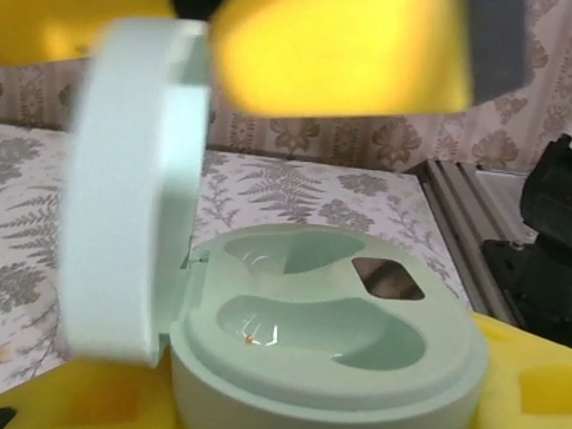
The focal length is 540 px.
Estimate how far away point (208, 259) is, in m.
0.077
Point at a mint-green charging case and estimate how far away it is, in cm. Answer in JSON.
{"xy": [316, 374], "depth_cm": 5.4}
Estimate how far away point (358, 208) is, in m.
0.599
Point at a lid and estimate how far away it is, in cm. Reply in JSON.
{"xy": [128, 204], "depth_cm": 5.2}
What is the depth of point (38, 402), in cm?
6.3
